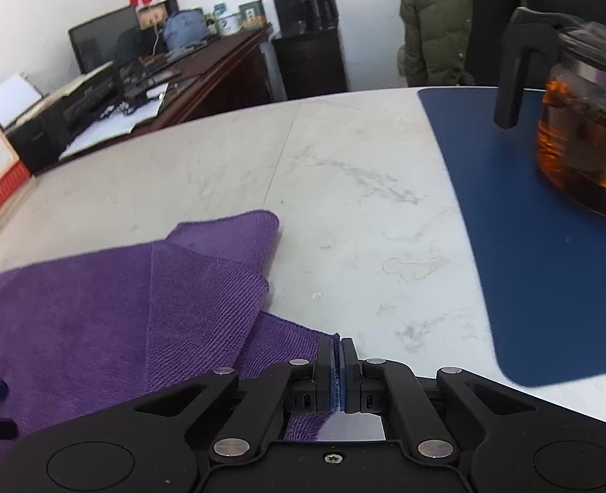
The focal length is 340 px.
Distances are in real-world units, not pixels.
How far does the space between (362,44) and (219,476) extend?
77.25 inches

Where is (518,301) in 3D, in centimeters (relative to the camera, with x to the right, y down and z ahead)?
(12.6, 3.1, 17.3)

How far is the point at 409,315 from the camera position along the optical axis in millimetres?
186

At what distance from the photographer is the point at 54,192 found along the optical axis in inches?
19.57

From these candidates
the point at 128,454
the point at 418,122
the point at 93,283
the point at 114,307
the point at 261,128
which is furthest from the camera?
the point at 261,128

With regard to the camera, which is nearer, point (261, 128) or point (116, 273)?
point (116, 273)

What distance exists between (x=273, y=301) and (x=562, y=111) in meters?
0.257

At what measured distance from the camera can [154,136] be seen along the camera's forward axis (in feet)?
1.666

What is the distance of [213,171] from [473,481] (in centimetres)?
36.2

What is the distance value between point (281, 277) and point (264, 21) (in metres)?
1.721

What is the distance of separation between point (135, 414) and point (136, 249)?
26.1 centimetres

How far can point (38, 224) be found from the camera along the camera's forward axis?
0.425 m

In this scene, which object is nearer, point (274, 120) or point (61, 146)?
point (274, 120)

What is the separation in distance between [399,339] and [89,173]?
547 mm

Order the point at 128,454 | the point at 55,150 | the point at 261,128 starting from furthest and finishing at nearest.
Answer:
the point at 55,150 → the point at 261,128 → the point at 128,454

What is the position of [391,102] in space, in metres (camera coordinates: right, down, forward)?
(0.106, -0.180, 0.393)

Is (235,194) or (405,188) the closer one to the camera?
(405,188)

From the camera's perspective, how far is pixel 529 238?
7.95 inches

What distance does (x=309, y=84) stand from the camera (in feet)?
5.208

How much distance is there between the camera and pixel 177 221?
0.310m

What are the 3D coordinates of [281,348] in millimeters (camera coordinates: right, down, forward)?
(-11, 51, 169)

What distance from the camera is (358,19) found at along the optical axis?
153.0cm

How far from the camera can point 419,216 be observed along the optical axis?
241 millimetres
